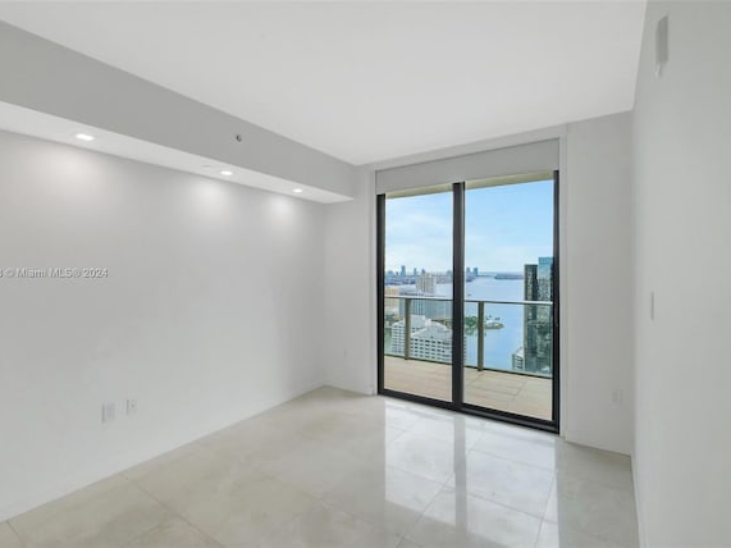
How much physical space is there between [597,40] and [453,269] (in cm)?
224

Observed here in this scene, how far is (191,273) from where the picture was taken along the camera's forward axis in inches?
126

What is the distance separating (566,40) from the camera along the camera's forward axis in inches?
79.3

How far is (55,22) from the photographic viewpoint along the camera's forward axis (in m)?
1.78

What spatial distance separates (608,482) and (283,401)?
3005mm

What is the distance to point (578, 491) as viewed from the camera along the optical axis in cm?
250

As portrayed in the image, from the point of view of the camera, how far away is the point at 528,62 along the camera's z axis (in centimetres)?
221

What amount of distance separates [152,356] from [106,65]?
2.07m

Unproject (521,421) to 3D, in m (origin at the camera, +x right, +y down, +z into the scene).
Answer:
(1.47, 1.39, 3.54)

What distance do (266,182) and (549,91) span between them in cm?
244

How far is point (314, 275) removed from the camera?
4.55 m

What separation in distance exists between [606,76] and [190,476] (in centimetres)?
391

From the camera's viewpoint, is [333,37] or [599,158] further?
[599,158]

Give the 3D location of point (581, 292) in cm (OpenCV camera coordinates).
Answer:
(179, 15, 313)

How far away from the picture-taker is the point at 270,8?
1.72m

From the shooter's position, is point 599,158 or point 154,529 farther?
point 599,158

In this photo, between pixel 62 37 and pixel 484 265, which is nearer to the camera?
pixel 62 37

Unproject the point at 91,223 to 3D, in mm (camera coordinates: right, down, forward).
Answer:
(-1952, -359, 2568)

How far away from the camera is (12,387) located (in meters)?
2.21

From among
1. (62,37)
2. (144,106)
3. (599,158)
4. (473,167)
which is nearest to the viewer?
(62,37)

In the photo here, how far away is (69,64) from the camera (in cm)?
200

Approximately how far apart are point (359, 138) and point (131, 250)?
85.0 inches

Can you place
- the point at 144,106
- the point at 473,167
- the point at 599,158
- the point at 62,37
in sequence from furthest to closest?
the point at 473,167, the point at 599,158, the point at 144,106, the point at 62,37
